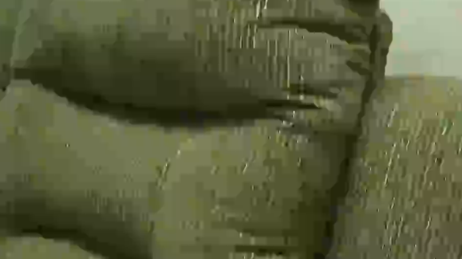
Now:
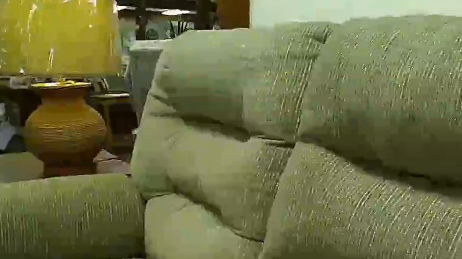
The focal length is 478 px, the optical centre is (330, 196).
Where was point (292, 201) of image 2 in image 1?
[3, 149]
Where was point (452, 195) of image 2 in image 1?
[170, 126]
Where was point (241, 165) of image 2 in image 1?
out of view
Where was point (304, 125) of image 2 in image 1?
[14, 60]
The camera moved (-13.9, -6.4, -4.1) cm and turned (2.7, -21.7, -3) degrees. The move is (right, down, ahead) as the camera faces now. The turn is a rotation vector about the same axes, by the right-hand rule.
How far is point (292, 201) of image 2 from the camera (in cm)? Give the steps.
Match in image 1: (3, 149)
Lens distortion: too large to triangulate
Depth by eye ≈ 86.9 cm
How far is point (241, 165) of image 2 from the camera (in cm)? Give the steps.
Match in image 1: out of view, so can't triangulate
Depth by eye ≈ 102.9 cm
